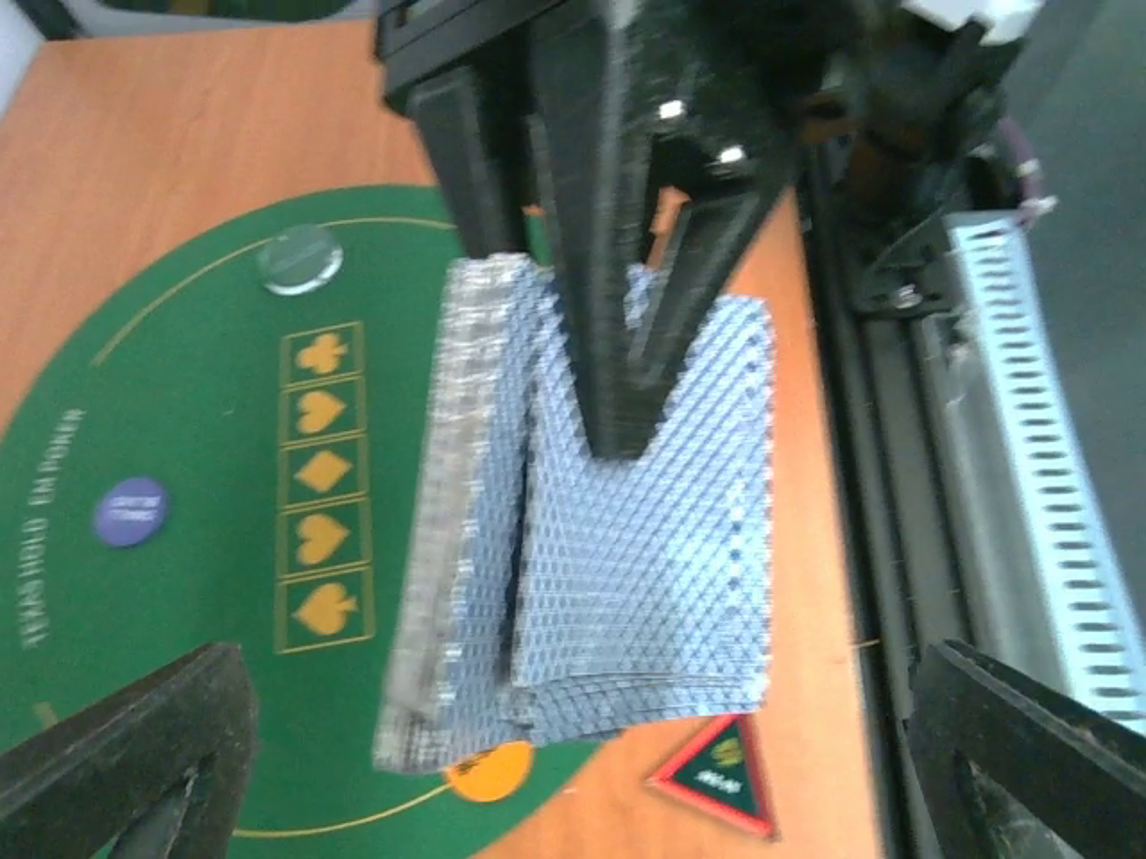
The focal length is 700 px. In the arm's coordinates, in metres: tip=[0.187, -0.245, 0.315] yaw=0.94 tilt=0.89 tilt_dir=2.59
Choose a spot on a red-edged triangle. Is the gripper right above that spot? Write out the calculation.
Red-edged triangle: pixel (713, 773)
Going straight down, the gripper lands at: (598, 712)
Error right in the picture ≈ 0.042 m
Error up in the picture ≈ -0.012 m
Picture right, in the arm's axes = (cos(yaw), sin(yaw)) = (cos(0.94), sin(0.94)) = (0.590, 0.808)
Picture up, in the arm's axes = (-sin(yaw), cos(yaw)) = (-0.808, 0.590)
Move = error right × picture right + error up × picture up = 0.042 × (0.590, 0.808) + (-0.012) × (-0.808, 0.590) = (0.034, 0.027) m
Target = tip + move = (0.187, -0.245) + (0.034, 0.027) = (0.221, -0.218) m
Distance to move = √(0.034² + 0.027²) = 0.043 m
Lined up (within 0.02 m)? 0.043 ≥ 0.02, so no
